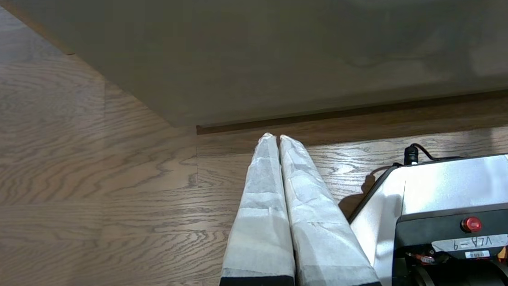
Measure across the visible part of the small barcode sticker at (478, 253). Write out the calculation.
Physical size ≈ 4.3 cm
Endpoints: (465, 255), (489, 253)
Apparent size = √((489 − 465)² + (255 − 253)²) = 24 px
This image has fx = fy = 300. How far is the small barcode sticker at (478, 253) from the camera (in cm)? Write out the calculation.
Depth = focal length × physical size ÷ apparent size = 300 × 4.3 ÷ 24 = 53.8 cm
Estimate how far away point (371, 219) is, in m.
0.583
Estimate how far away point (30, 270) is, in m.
0.910
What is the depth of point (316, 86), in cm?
64.5
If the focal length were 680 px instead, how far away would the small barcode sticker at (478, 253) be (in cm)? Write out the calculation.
Depth = focal length × physical size ÷ apparent size = 680 × 4.3 ÷ 24 = 121.8 cm
